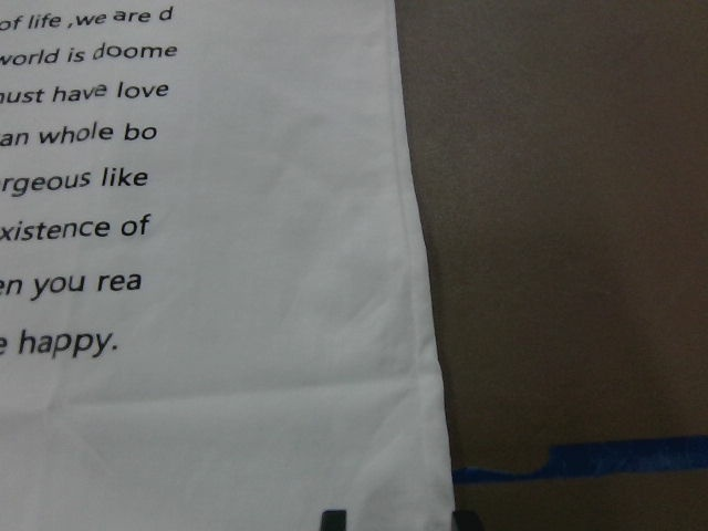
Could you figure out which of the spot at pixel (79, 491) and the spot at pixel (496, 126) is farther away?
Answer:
spot at pixel (496, 126)
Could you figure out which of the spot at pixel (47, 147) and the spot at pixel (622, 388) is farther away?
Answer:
spot at pixel (47, 147)
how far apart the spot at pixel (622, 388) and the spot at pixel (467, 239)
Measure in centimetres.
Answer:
7.3
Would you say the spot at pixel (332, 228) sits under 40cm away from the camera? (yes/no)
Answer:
Yes
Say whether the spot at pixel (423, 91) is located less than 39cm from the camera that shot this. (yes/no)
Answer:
Yes
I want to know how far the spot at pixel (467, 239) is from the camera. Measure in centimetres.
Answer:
19.4
